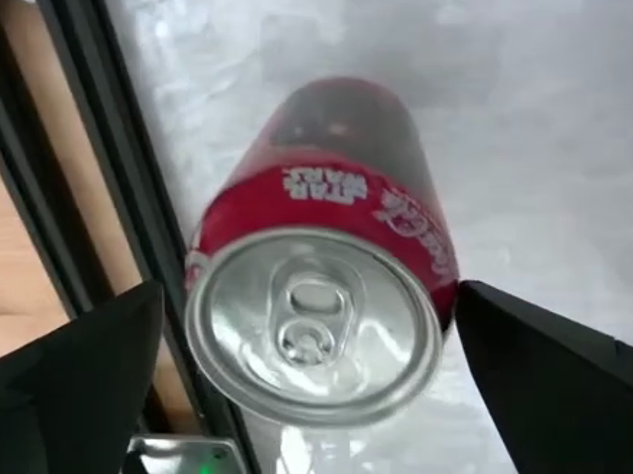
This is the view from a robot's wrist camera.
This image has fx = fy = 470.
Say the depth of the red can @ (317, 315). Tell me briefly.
The depth is 94 millimeters.
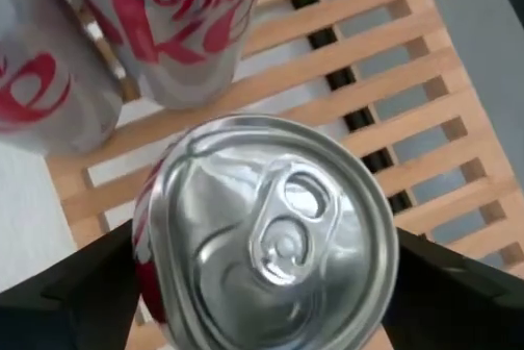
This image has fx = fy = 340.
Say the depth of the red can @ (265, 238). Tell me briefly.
The depth is 71 millimeters.
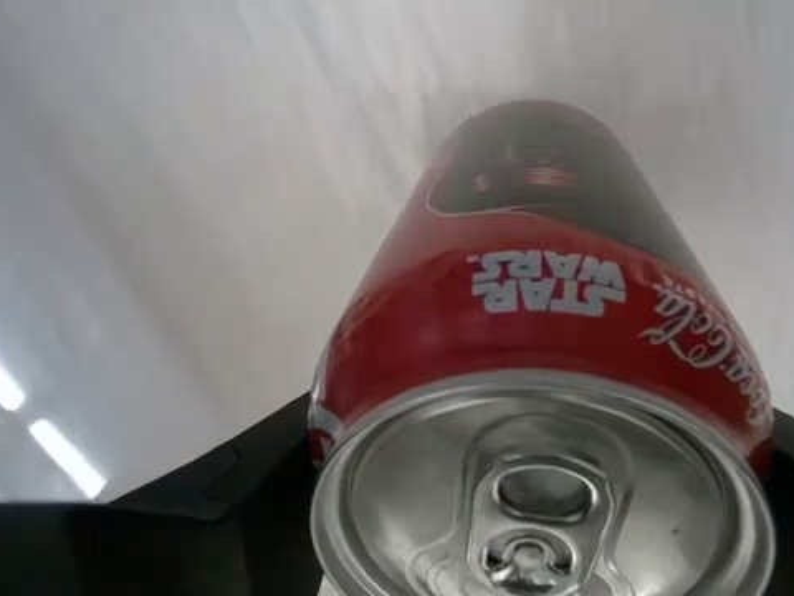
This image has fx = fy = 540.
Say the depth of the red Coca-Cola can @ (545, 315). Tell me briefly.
The depth is 60 millimeters.
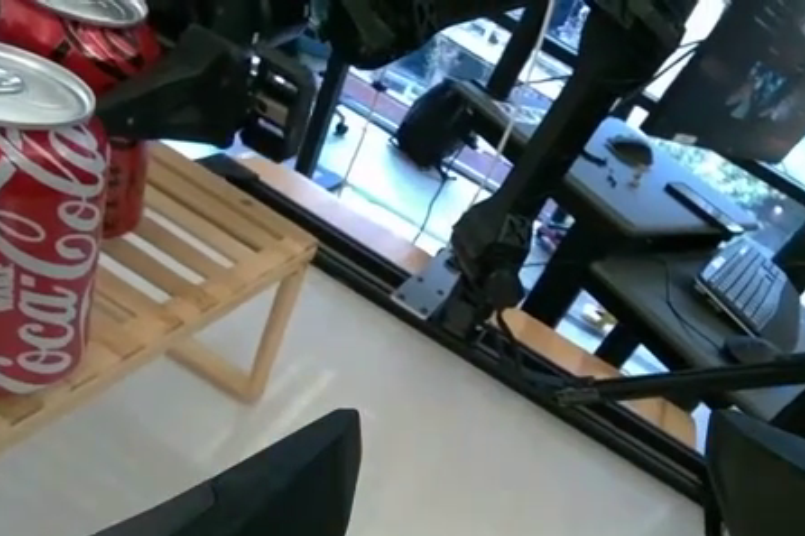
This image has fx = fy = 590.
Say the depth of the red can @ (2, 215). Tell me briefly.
The depth is 180 millimeters.
